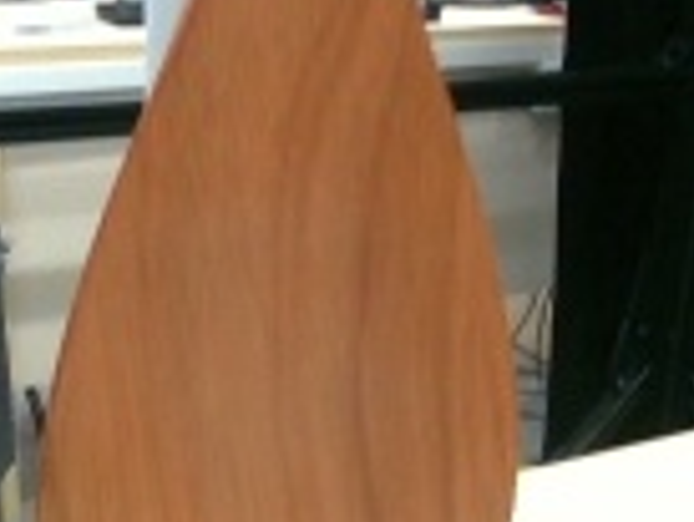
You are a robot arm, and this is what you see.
Question: How far is point (625, 306) from where the picture was taken, in mm?
Answer: 1592 mm.

Question: How far is point (220, 88) from where the picture was taken, in mm?
Answer: 136 mm.

Question: How far is point (32, 12) from where the picture was taken, in mm?
Answer: 1586 mm.

